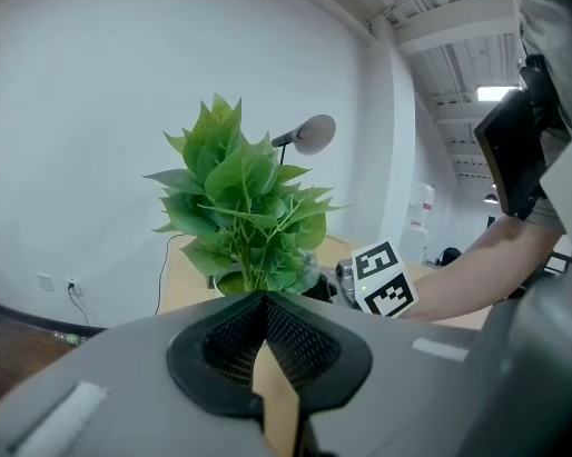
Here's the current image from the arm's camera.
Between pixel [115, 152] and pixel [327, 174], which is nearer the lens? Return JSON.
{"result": "pixel [115, 152]"}

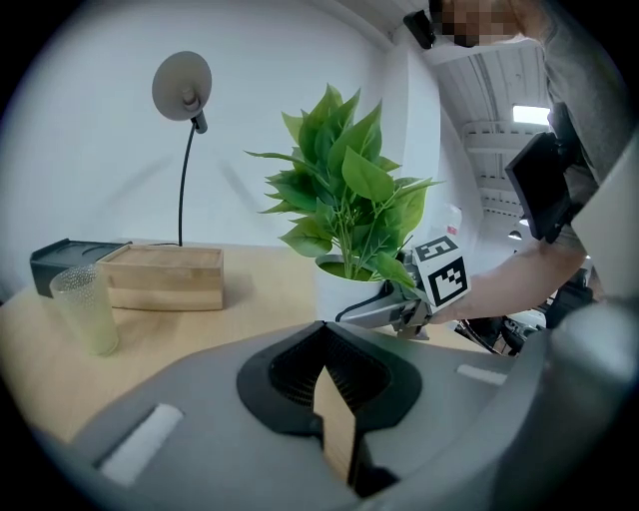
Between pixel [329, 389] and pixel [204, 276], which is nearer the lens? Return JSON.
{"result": "pixel [329, 389]"}

